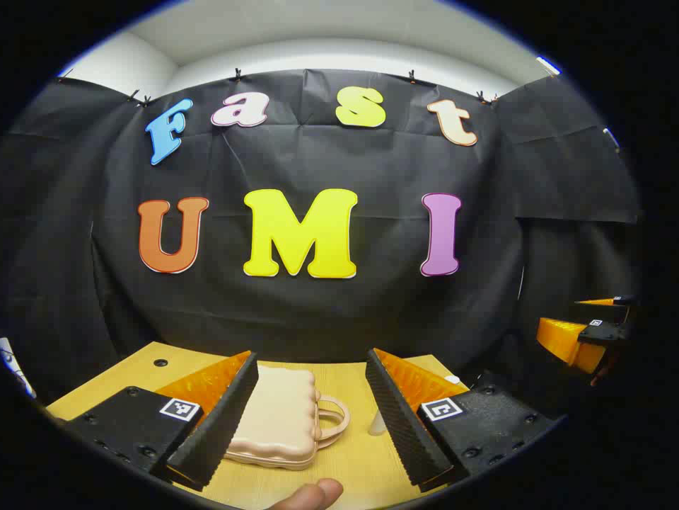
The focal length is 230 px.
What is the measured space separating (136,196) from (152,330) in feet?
1.963

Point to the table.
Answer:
(355, 460)

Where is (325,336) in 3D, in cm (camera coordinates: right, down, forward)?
(-4.0, 29.4, 67.9)

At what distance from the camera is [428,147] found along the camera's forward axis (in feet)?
2.325

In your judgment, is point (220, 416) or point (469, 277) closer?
point (220, 416)

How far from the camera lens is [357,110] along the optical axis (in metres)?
0.668

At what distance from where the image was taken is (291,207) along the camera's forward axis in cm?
65.0

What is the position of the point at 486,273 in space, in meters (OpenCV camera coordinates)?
(0.527, 0.069, 0.681)

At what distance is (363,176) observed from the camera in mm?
674

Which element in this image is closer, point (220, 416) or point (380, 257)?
point (220, 416)

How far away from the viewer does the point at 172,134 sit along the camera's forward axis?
0.600m

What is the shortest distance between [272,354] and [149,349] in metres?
0.493

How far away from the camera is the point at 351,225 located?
0.668 metres

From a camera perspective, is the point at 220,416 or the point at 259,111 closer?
the point at 220,416

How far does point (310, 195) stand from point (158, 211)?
1.813 feet

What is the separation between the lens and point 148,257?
1.928 ft

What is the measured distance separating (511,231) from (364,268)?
570mm

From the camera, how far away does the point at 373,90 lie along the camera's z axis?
675 mm
